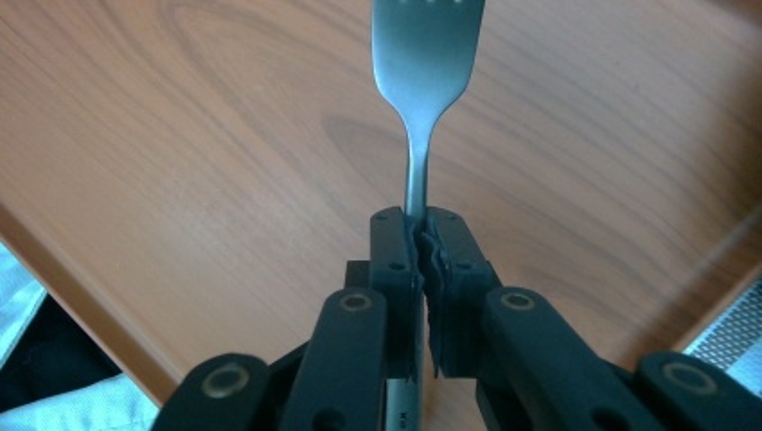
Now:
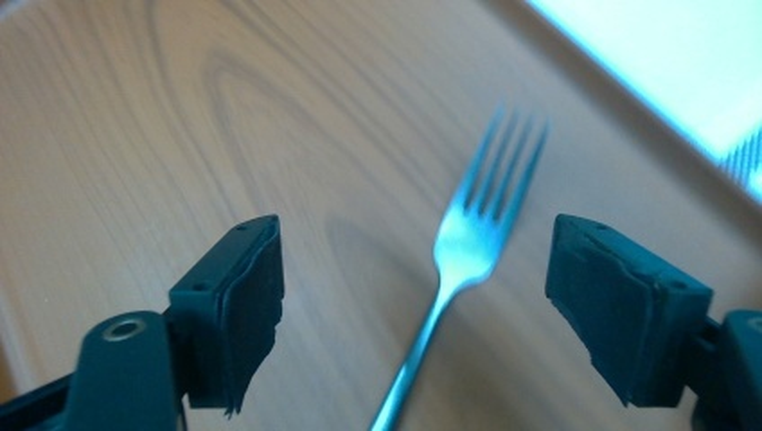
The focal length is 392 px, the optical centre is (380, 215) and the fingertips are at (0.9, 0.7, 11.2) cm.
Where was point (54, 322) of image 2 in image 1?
[134, 280]
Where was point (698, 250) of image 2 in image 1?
[686, 34]
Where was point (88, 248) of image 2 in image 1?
[131, 213]
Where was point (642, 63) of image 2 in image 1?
out of view
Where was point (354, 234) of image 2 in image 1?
[353, 127]
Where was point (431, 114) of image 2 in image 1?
out of view
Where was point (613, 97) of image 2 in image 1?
out of view
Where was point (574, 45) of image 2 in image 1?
out of view
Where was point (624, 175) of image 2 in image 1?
out of view
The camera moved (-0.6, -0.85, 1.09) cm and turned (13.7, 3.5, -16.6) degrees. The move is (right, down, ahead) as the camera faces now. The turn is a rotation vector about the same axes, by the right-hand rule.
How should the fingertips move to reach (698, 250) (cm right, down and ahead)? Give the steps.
Same point in image 1: (686, 34)
Lens distortion: small
Corrected for the turn = (686, 34) rotated by (-13.7, -3.5, 16.6) degrees = (658, 223)
Shift in x = 658 - 698 = -40 px
Pixels from centre = 658 - 380 = 278 px
Depth = (focal length × move right - pixels from centre × move ahead) / shift = (392 × (-0.6) - 278 × 1.09) / (-40) = (-235.2 - 303.02) / (-40) = -538.22 / (-40) = 13.5 cm
Right of the camera = (x - centre x) × depth / focal length = (698 - 380) × 13.5 / 392 = 11.0 cm
Down from the camera = (y - centre y) × depth / focal length = (250 - 215) × 13.5 / 392 = 1.2 cm
From the fingertips = (right, down, depth) - fingertips = (11.0, 1.2, 13.5) - (0.9, 0.7, 11.2) = (10.1, 0.5, 2.3) cm
Between the fingers? no
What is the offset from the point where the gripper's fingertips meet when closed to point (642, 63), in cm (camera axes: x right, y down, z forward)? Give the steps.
Same point in image 1: out of view, so can't triangulate
Depth ≈ 15.8 cm
Right of the camera ≈ 10.7 cm
Down from the camera ≈ -6.2 cm
From the fingertips = (right, down, depth) - fingertips = (10.7, -6.2, 15.8) - (0.9, 0.7, 11.2) = (9.8, -6.9, 4.6) cm
Between the fingers? no
